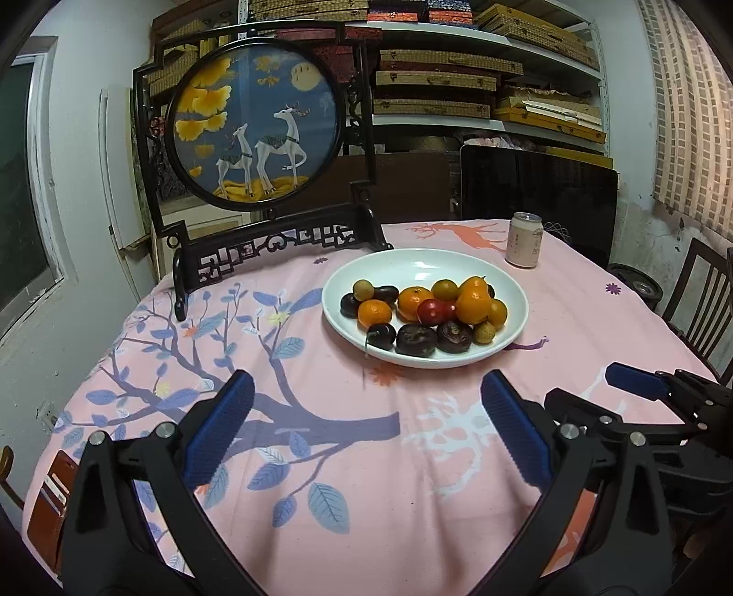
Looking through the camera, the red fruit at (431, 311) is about 28.3cm away.
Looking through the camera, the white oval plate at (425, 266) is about 43.7cm away.
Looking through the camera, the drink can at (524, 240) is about 42.7cm away.
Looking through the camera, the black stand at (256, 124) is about 36.9cm away.
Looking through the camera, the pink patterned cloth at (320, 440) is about 20.6cm away.
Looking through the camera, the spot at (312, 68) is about 36.4cm away.
